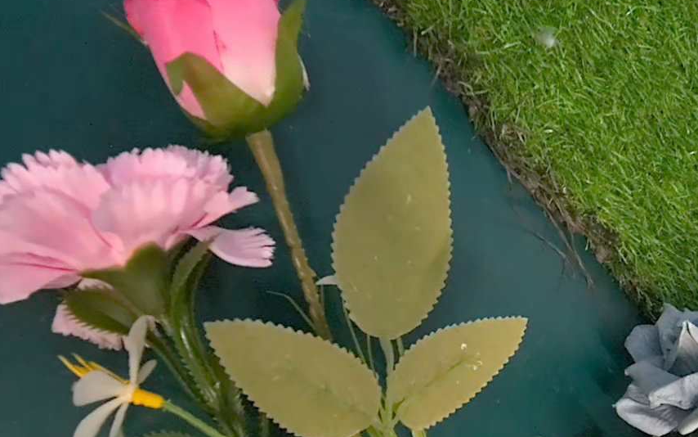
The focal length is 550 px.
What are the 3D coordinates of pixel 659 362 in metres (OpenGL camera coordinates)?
(0.146, -0.063, -0.228)

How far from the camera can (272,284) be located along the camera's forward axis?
21.0 centimetres

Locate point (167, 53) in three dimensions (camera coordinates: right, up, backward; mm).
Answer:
(-45, 40, -178)

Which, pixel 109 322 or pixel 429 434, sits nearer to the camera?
pixel 109 322

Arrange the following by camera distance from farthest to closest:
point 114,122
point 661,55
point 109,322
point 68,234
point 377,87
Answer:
point 661,55 > point 377,87 > point 114,122 > point 109,322 > point 68,234

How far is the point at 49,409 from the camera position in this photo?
7.26 inches

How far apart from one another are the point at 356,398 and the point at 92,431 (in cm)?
6.9

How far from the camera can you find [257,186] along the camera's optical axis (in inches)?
8.53

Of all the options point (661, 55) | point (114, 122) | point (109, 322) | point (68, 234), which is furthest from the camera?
point (661, 55)

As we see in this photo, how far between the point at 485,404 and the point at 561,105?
14.2 cm

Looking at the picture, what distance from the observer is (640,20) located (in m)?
0.30

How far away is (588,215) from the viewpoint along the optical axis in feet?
0.84

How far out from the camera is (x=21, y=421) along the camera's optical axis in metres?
0.18

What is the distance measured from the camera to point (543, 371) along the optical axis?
241 mm

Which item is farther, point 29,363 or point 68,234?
point 29,363

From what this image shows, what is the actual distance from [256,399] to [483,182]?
13.5 cm

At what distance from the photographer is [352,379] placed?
175 mm

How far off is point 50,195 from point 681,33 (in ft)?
1.07

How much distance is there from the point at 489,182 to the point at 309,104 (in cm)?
8.3

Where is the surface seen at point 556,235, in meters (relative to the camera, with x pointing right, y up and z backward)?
(0.102, -0.007, -0.259)

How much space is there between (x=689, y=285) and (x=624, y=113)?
97 mm

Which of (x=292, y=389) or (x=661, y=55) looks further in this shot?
(x=661, y=55)

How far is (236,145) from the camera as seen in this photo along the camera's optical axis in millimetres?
218
